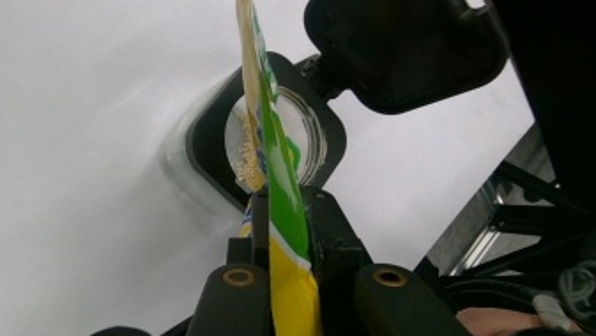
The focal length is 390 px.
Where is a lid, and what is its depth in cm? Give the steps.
Pixel: (411, 50)
Opposite edges: (322, 56), (506, 56)
Apparent size = 506 - 322 = 184 px
True size: about 8.2 cm
Distance = focal length * true size / apparent size = 390 * 8.2 / 184 = 17.4 cm
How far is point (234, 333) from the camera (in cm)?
6.1
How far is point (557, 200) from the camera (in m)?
1.277
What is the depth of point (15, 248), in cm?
22.1
